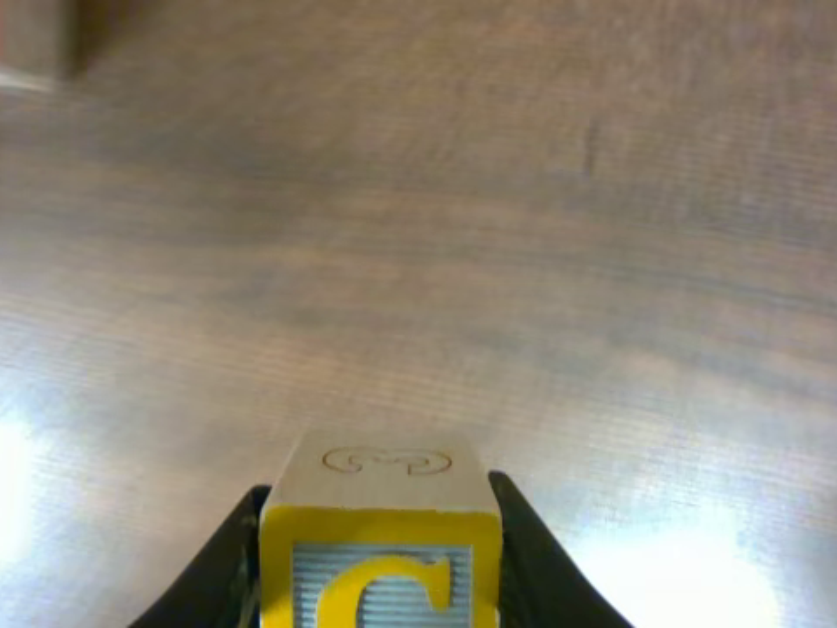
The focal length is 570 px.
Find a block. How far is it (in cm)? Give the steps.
Position in the image: (379, 532)
Edges: (260, 530), (501, 530)
Size in the image = 501 - 260 = 241 px
Actual size: about 3.0 cm
Distance = focal length * actual size / size in the image = 570 * 3.0 / 241 = 7.1 cm
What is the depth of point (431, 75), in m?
0.142
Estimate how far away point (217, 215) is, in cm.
15.4
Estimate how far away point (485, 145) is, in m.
0.145
